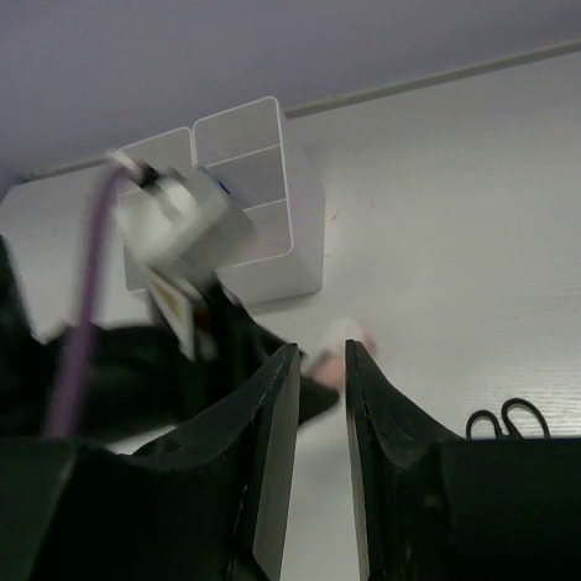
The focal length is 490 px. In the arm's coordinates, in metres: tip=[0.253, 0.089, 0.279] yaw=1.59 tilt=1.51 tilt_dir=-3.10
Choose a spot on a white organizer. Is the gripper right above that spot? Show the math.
White organizer: pixel (244, 145)
Going straight down, the gripper lands at: (465, 519)
Gap right in the picture ≈ -0.156 m
Gap up in the picture ≈ 0.356 m
Picture right, in the arm's axes = (cos(yaw), sin(yaw)) = (cos(1.59), sin(1.59)) = (-0.019, 1.000)
Picture up, in the arm's axes = (-sin(yaw), cos(yaw)) = (-1.000, -0.019)
Move = gap right · picture right + gap up · picture up = -0.156 · (-0.019, 1.000) + 0.356 · (-1.000, -0.019) = (-0.353, -0.163) m
Goal = tip + move = (0.253, 0.089) + (-0.353, -0.163) = (-0.100, -0.074) m
Distance to move = √((-0.353)² + (-0.163)²) = 0.389 m
Lined up (within 0.02 m)? 0.389 ≥ 0.02, so no
